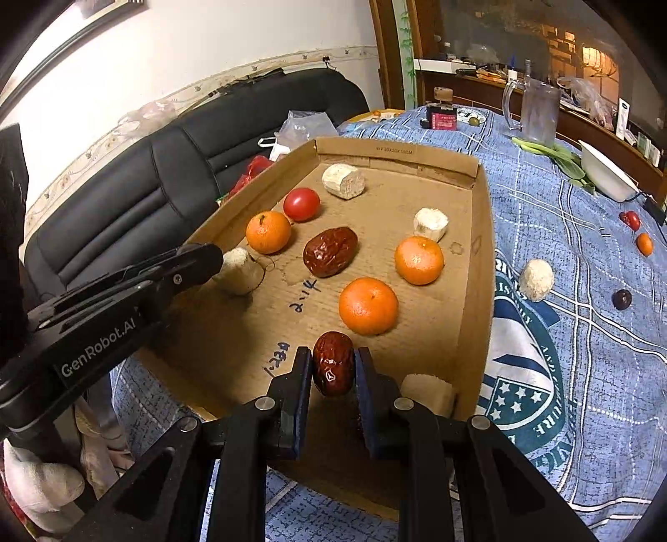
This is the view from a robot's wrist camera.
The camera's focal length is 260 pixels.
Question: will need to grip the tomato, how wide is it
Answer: around 3.3 cm

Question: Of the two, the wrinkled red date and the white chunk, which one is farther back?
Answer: the white chunk

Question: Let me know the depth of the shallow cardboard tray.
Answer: around 15.5 cm

